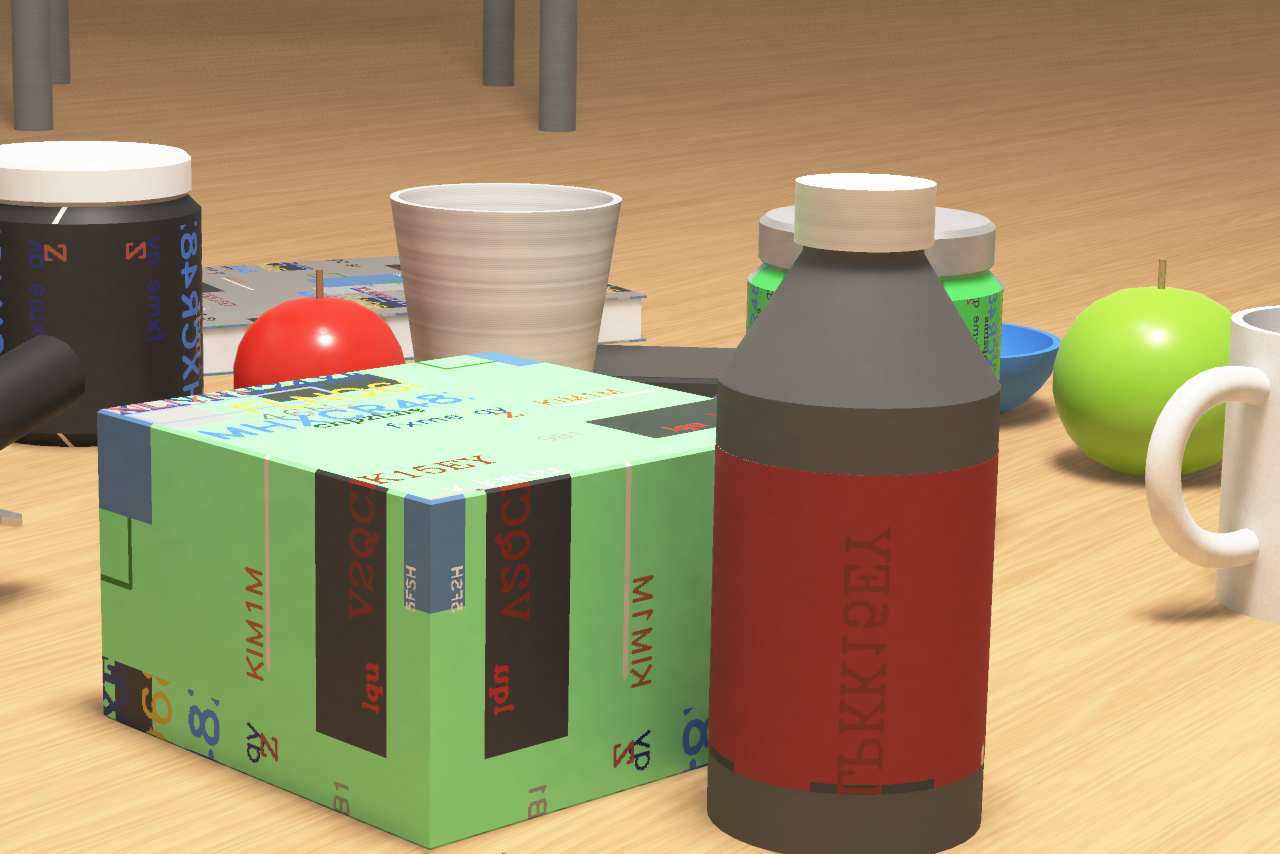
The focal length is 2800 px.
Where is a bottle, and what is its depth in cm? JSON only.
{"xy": [853, 542], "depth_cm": 58.2}
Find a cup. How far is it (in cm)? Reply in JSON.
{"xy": [506, 269], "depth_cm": 98.4}
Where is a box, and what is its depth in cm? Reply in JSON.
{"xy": [416, 586], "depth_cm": 58.8}
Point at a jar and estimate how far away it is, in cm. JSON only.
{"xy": [103, 271], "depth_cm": 96.6}
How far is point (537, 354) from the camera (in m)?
0.998
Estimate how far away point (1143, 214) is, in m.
1.662
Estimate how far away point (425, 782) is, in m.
0.595
